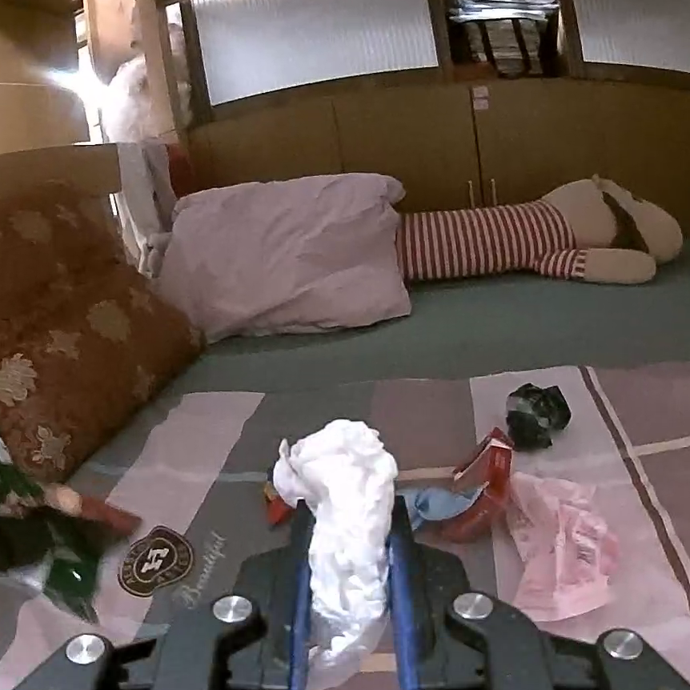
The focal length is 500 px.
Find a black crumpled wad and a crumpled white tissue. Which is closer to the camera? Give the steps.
Black crumpled wad: pixel (536, 415), depth ≈ 44.5 cm
Crumpled white tissue: pixel (350, 510), depth ≈ 11.2 cm
Compare the depths: 11.2 < 44.5
Answer: crumpled white tissue
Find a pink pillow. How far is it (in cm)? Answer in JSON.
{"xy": [289, 254], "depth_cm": 90.2}
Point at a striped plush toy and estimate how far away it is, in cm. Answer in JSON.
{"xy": [530, 238], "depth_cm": 97.5}
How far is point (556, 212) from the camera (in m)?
0.981
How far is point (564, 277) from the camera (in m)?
0.936
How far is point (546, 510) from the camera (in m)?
0.328
